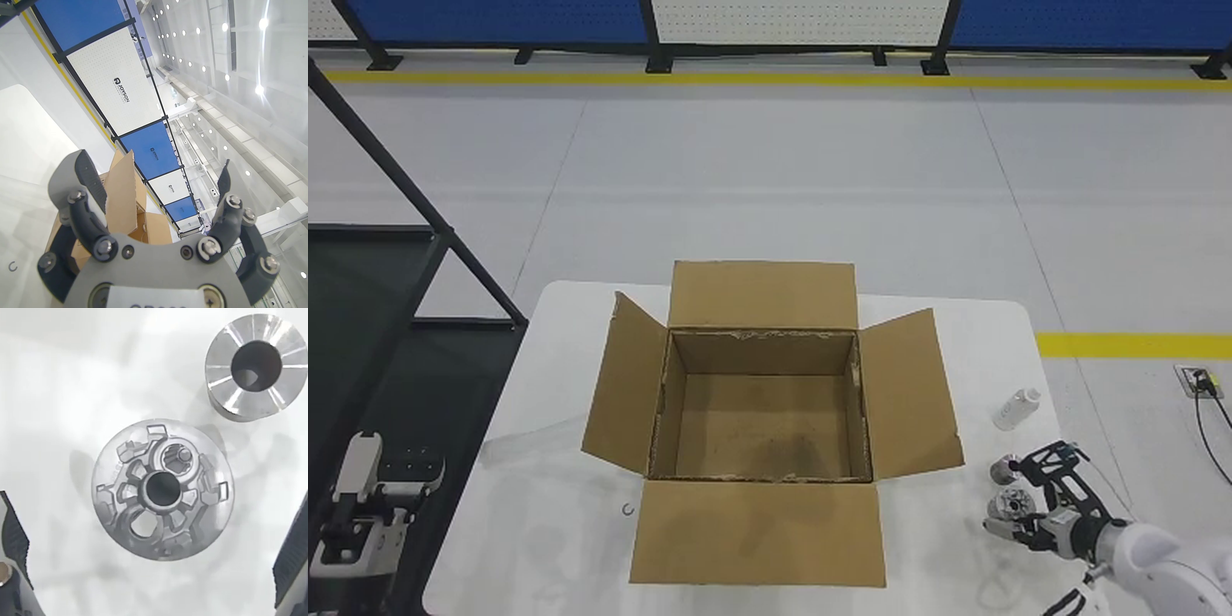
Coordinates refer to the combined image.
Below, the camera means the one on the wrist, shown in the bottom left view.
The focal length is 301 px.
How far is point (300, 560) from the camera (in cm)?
8.4
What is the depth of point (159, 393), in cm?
16.4
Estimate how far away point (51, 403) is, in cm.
17.6
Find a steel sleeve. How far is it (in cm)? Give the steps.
Pixel: (280, 381)
Edge pixels: (250, 315), (263, 418)
Size in pixels = sqrt((263 - 250)^2 + (418 - 315)^2) = 104 px
Real size ≈ 3.8 cm
Depth = focal length * real size / size in pixels = 301 * 3.8 / 104 = 11.0 cm
